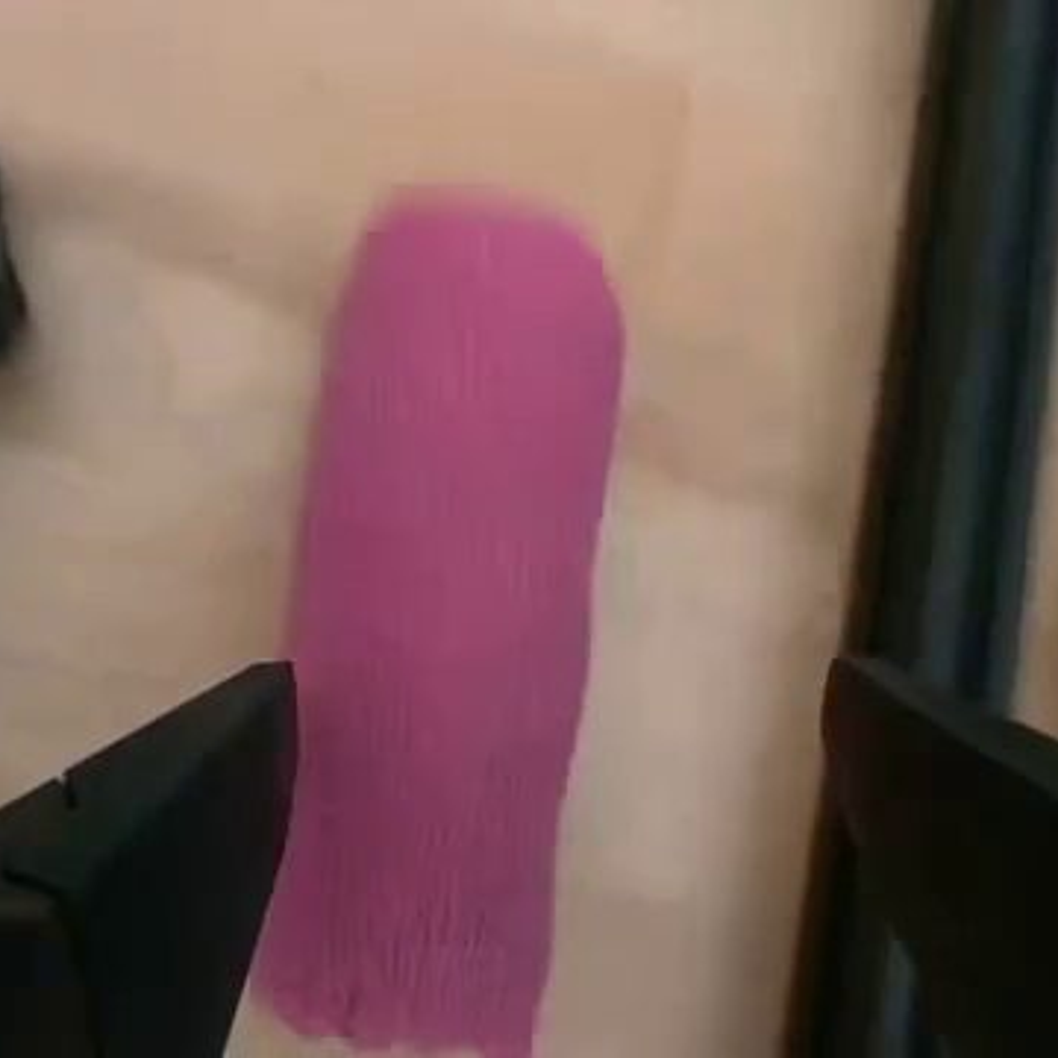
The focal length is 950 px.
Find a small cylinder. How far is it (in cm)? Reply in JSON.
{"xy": [448, 601], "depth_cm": 12.4}
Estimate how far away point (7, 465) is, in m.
0.129
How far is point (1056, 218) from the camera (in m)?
0.154
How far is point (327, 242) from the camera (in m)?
0.140
